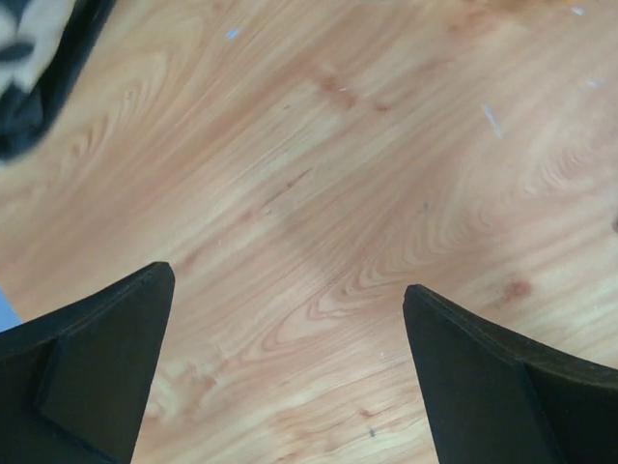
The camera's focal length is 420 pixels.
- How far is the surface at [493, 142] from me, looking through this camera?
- 256 mm
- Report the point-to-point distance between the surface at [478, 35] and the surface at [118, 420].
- 265 mm
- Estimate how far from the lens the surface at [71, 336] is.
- 88 mm
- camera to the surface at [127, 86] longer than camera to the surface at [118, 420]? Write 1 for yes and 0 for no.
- 1
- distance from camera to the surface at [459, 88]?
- 256 mm
